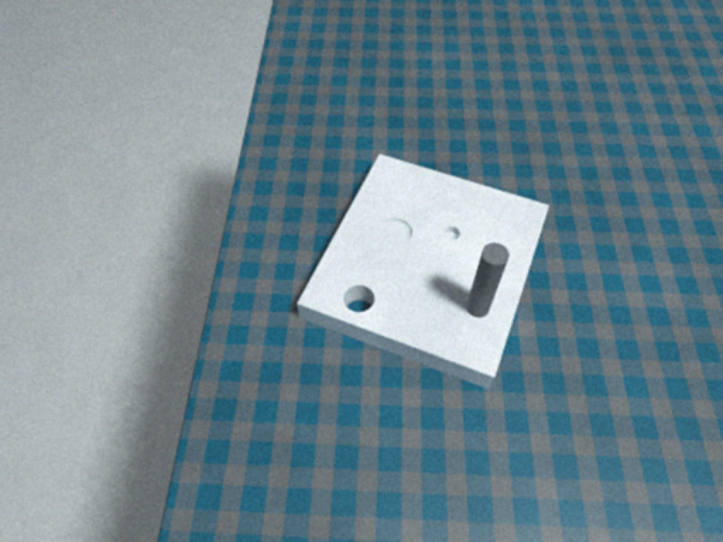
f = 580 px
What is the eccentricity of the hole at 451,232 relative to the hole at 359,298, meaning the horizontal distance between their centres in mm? about 83 mm
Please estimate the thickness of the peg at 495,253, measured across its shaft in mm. about 15 mm
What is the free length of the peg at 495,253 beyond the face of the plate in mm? about 61 mm
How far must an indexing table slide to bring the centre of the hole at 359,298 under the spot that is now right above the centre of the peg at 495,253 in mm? about 77 mm
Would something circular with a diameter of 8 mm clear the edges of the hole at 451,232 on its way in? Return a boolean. true
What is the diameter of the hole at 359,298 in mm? about 21 mm
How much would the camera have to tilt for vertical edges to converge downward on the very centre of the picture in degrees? about 33 deg
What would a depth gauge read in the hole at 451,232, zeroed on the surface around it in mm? about 7 mm
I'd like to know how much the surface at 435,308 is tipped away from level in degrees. about 0 deg
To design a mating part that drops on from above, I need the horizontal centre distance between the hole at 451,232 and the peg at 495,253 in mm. about 61 mm
